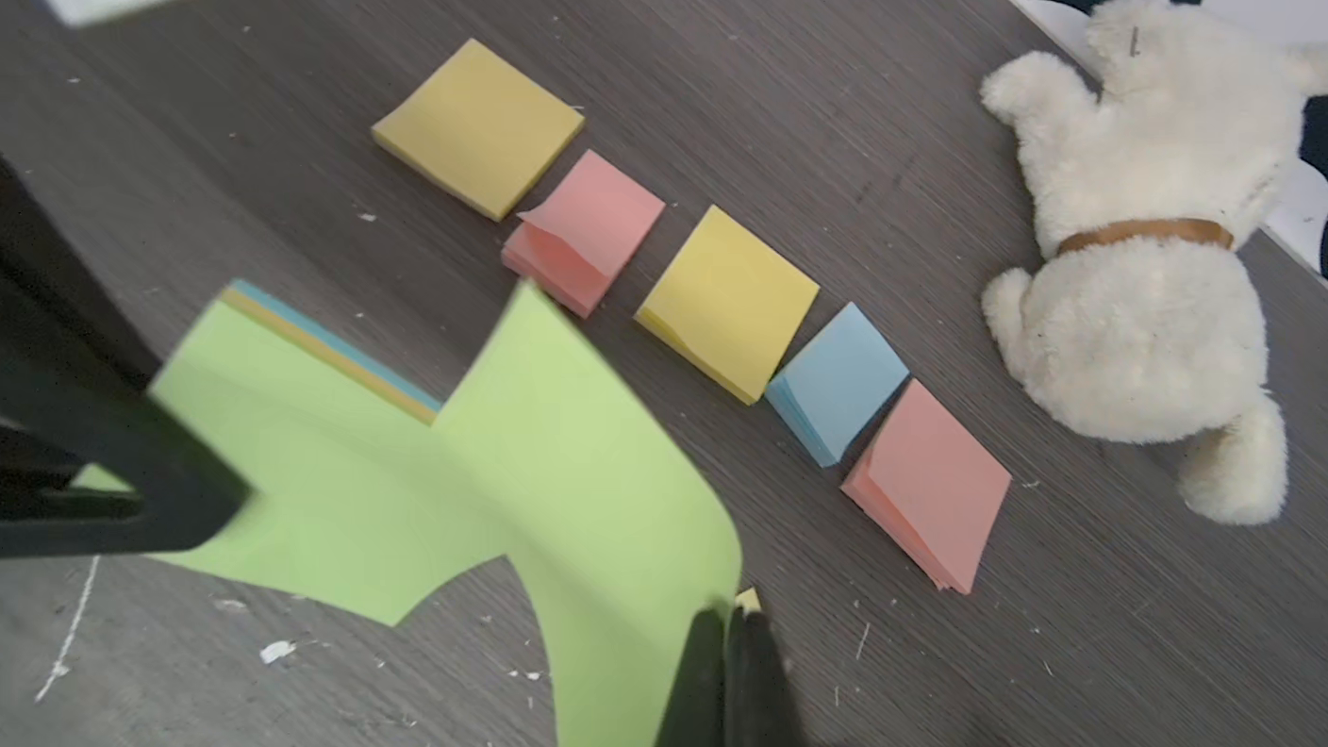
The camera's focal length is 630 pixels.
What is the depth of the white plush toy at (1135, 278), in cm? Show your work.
Real size ≈ 22.6 cm
Edge pixels: (1114, 439), (1172, 6)
Size in the image = √((1172 - 1114)² + (439 - 6)²) = 437 px
Distance from the camera = focal length × real size / size in the image = 630 × 22.6 / 437 = 32.6 cm
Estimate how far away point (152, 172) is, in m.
0.293
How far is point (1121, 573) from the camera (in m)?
0.366
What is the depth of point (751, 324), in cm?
34.1
